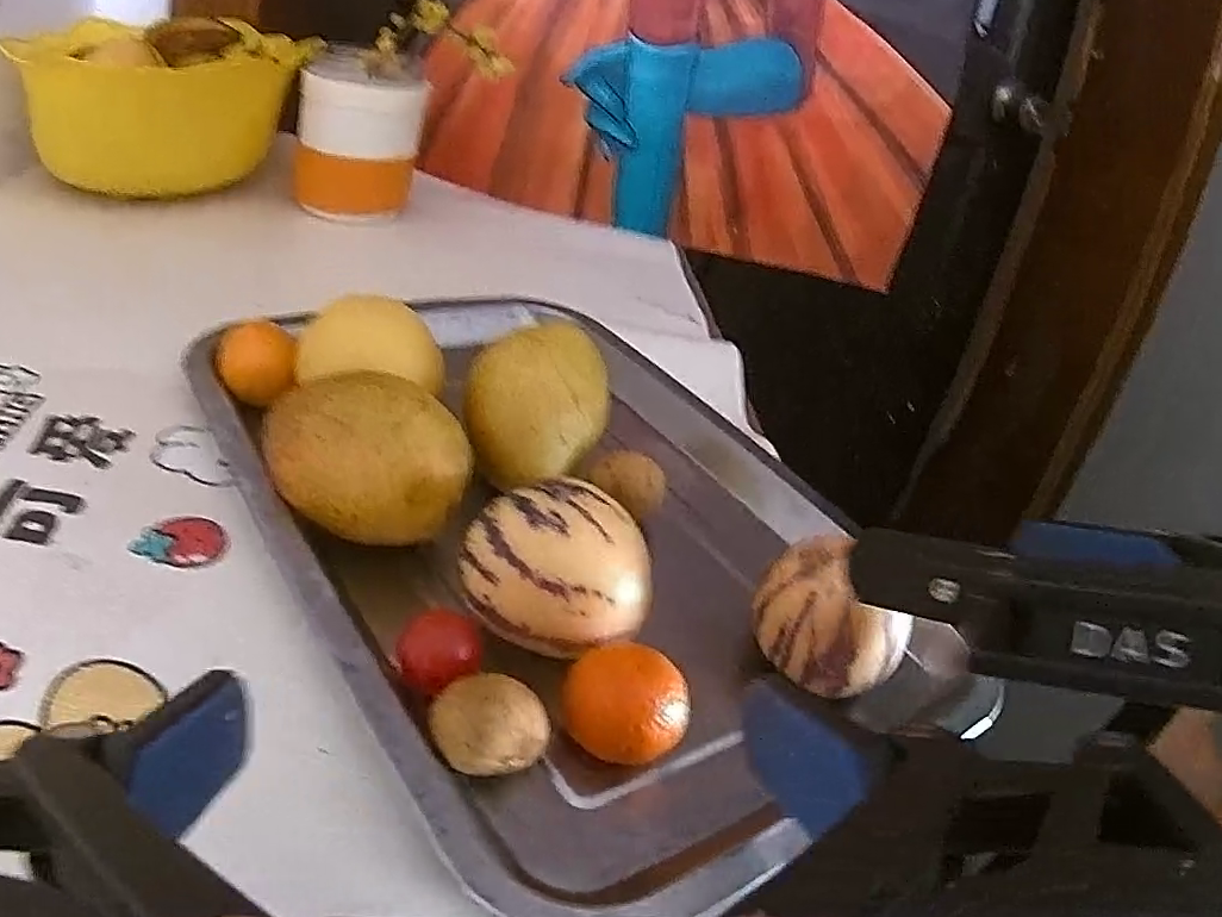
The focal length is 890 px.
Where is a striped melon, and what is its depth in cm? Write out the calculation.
Position in the image: (557, 576)
Endpoints: (464, 600), (644, 540)
Apparent size = √((644 - 464)² + (600 - 540)²) = 190 px
Actual size ≈ 5.3 cm
Depth = focal length · actual size / apparent size = 890 · 5.3 / 190 = 24.8 cm
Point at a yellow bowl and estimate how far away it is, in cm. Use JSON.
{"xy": [107, 130], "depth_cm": 46.0}
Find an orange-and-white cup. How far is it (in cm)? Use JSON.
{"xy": [359, 124], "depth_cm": 50.8}
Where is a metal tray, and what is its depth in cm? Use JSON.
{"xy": [571, 840], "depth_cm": 20.2}
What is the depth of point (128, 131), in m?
0.463
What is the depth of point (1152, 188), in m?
0.648
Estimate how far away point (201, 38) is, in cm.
53.9
